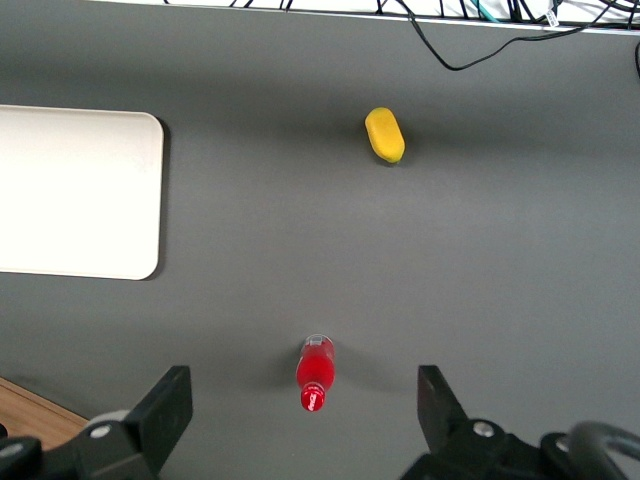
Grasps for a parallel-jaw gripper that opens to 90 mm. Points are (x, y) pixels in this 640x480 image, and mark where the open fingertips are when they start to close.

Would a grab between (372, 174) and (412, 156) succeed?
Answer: No

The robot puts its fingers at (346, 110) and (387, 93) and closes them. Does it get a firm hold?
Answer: No

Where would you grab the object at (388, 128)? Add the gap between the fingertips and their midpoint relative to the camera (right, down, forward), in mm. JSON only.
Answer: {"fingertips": [[361, 145], [404, 129]], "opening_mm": 72, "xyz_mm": [90, -160, 598]}

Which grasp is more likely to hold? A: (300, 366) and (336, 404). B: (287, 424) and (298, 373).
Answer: A

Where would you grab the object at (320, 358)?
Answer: [[283, 391], [340, 378]]

